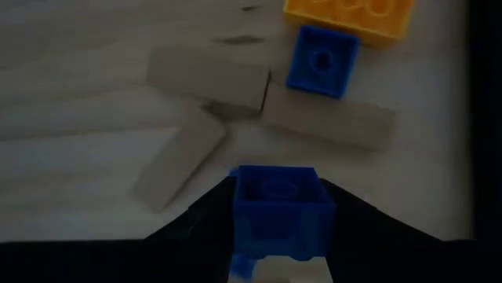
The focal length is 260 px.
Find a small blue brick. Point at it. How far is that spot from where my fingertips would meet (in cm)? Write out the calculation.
Where the fingertips would meet: at (277, 186), depth ≈ 10.9 cm
Small blue brick: at (281, 209), depth ≈ 7.5 cm
Forward = object depth - fingertip depth = 7.5 - 10.9 = -3.4 cm
Right of the fingertips ≈ -0.2 cm
Down from the fingertips ≈ 0.1 cm
Straight-line distance = √(forward² + right² + down²) = √((-3.4)² + (-0.2)² + 0.1²) = 3.4 cm
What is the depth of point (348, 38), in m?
0.134
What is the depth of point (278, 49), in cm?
16.2
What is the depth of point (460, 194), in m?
0.157
